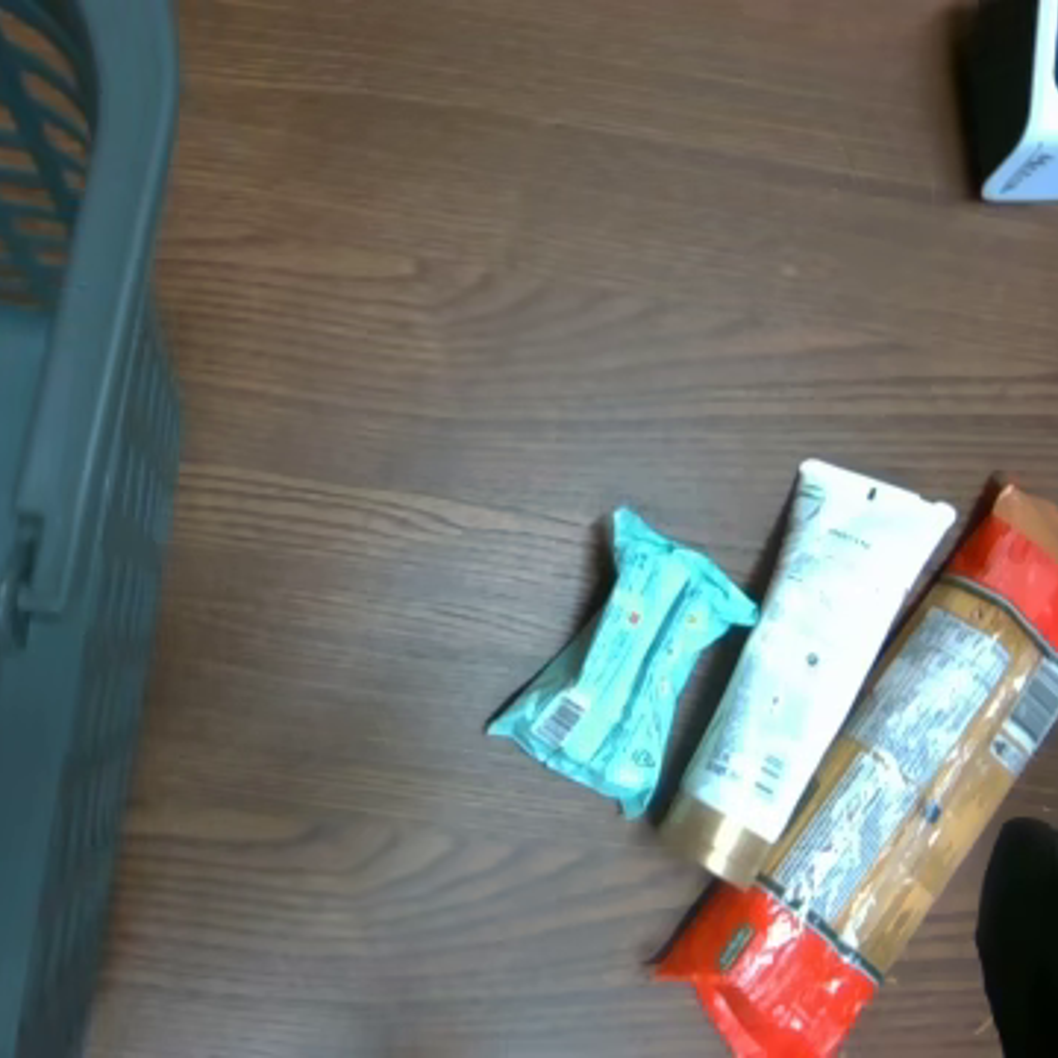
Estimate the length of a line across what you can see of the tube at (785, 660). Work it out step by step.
True size ≈ 20.5 cm
Opposite edges: (682, 850), (882, 484)
Size in pixels = √((882 − 682)² + (850 − 484)²) = 417 px
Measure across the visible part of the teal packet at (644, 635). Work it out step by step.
True size ≈ 12.1 cm
Opposite edges: (563, 774), (694, 551)
Size in pixels = √((694 − 563)² + (774 − 551)²) = 259 px
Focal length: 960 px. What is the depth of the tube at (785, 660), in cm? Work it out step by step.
Distance from the camera = focal length × true size / size in pixels = 960 × 20.5 / 417 = 47.2 cm
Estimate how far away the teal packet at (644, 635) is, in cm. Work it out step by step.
Distance from the camera = focal length × true size / size in pixels = 960 × 12.1 / 259 = 44.8 cm
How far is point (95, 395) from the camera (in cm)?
19.0
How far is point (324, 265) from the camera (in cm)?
48.6
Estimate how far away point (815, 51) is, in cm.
53.0
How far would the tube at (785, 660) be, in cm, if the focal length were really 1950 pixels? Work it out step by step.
Distance from the camera = focal length × true size / size in pixels = 1950 × 20.5 / 417 = 95.9 cm
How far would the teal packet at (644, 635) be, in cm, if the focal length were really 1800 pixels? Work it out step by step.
Distance from the camera = focal length × true size / size in pixels = 1800 × 12.1 / 259 = 84.1 cm
